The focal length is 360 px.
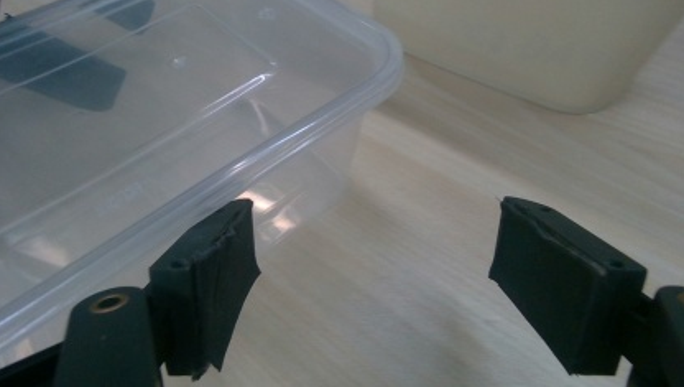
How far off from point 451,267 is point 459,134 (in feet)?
0.225

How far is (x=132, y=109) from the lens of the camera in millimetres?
191

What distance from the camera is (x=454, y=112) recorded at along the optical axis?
180 millimetres

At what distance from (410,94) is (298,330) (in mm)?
129

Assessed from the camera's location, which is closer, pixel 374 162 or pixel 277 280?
pixel 277 280

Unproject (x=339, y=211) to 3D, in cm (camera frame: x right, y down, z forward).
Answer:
(-0.1, 0.8, 15.2)

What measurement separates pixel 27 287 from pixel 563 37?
23.4cm

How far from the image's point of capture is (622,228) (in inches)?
5.60

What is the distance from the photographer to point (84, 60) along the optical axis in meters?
0.213

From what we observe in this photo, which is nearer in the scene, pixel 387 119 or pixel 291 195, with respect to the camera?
pixel 291 195

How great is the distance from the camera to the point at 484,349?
4.75 inches

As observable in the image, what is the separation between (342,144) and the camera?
17.2 centimetres

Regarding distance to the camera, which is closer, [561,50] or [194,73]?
[561,50]

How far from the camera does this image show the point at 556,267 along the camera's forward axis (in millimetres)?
76

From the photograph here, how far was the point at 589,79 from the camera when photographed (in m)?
0.159

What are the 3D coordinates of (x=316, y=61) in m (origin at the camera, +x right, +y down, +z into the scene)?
(-0.014, -0.074, 0.200)

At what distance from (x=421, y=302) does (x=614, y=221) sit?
8.7cm

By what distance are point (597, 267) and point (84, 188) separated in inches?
7.60

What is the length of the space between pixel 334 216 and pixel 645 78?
0.596 feet

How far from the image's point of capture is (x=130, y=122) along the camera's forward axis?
186 mm

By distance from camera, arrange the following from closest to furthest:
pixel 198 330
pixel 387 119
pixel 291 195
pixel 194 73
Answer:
pixel 198 330, pixel 291 195, pixel 387 119, pixel 194 73

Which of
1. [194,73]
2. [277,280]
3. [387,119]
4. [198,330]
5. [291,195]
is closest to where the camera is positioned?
[198,330]

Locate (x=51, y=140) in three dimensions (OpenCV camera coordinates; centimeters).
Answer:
(-14.7, -2.7, 17.9)
